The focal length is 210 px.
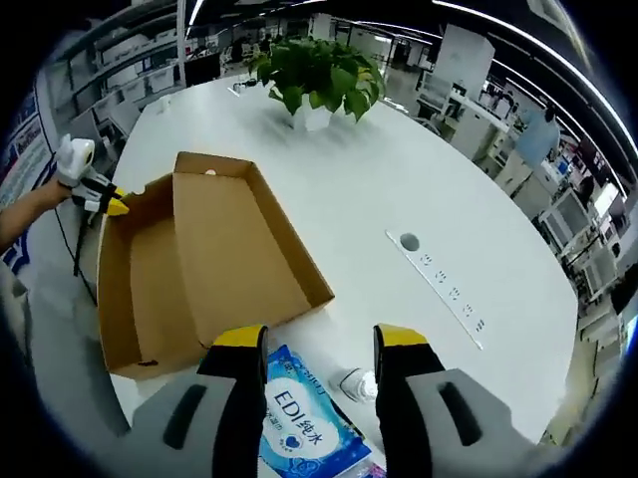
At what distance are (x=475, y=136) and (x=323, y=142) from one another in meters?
2.654

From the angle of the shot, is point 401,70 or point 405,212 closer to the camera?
point 405,212

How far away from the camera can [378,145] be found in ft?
1.863

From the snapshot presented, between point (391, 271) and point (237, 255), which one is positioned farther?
point (391, 271)

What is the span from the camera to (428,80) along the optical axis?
2050 mm

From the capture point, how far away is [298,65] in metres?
0.374

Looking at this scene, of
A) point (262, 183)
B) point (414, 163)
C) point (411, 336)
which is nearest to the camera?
point (411, 336)

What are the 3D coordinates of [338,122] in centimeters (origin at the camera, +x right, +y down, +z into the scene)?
(6.2, -38.0, 63.7)

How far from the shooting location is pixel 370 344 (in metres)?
0.253

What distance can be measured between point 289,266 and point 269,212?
9.8 centimetres

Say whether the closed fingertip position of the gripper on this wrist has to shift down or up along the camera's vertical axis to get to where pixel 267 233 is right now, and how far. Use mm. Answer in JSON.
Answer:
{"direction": "up", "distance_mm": 58}

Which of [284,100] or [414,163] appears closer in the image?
[284,100]

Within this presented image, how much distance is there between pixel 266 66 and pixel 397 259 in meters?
0.568

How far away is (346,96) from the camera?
44.0 centimetres

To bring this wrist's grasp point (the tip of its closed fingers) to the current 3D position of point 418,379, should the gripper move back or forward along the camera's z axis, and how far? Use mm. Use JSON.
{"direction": "back", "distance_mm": 73}

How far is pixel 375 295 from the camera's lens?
298 mm

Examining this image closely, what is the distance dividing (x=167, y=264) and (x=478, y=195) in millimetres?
779

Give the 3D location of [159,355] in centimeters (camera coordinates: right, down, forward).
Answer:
(-23.0, 17.2, 19.8)

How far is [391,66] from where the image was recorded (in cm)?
387.3

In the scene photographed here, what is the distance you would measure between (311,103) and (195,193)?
1.100 feet

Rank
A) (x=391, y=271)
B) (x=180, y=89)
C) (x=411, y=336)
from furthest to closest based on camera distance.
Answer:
(x=180, y=89) → (x=391, y=271) → (x=411, y=336)

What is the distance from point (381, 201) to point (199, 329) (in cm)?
38.7

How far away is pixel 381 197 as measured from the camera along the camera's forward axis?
0.426m

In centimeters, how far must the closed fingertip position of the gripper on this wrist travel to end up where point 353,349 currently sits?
15.8

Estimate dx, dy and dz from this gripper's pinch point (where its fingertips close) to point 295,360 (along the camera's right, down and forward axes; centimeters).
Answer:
(-3.9, 8.4, 7.5)

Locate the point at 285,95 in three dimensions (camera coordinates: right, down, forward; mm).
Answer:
(-80, -325, 404)

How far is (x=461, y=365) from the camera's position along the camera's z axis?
22.8 centimetres
